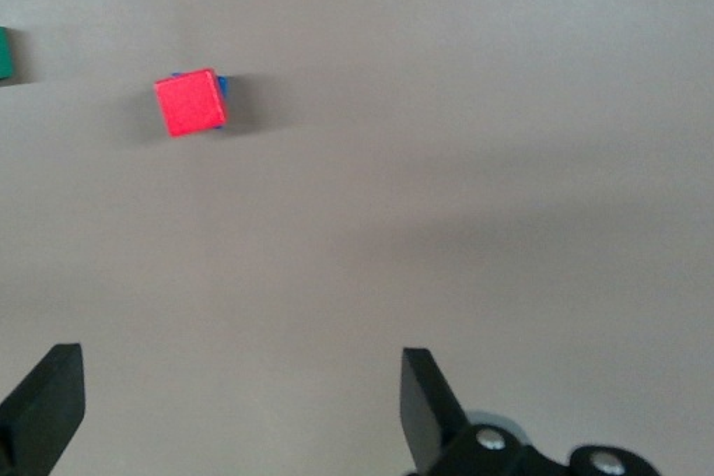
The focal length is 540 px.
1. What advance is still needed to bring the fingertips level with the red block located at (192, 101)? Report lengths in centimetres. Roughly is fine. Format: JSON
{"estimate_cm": 32}
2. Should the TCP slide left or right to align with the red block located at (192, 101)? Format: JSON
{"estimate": "left"}
